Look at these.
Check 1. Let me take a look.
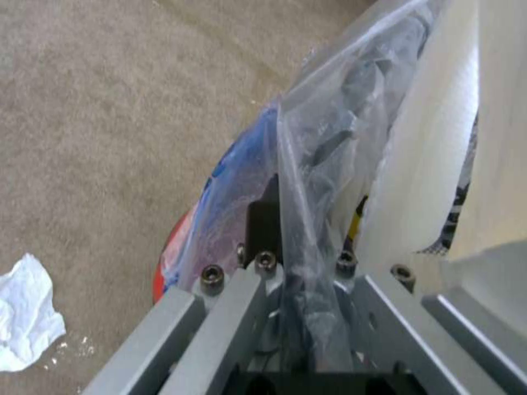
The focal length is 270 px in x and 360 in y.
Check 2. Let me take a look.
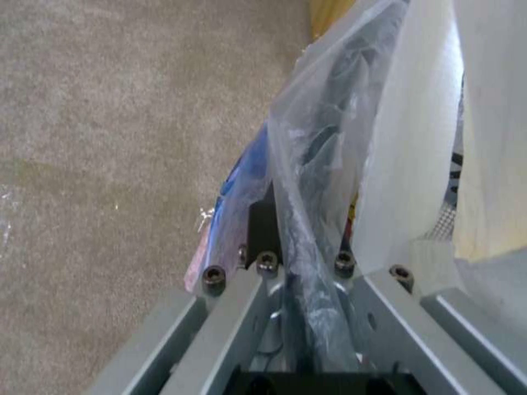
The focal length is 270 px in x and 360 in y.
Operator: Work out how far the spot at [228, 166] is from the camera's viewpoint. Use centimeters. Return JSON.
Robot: {"value_cm": 56.1}
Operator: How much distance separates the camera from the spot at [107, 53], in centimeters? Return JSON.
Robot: {"value_cm": 56.9}
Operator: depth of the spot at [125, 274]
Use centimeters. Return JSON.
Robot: {"value_cm": 42.5}
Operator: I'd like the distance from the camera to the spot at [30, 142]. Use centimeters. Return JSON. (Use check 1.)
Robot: {"value_cm": 45.8}
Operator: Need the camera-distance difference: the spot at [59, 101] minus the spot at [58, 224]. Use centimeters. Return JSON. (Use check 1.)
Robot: {"value_cm": 7.0}
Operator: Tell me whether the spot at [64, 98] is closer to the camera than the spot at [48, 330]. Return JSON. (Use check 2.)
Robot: {"value": false}
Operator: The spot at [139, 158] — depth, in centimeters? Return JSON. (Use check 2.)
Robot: {"value_cm": 50.4}
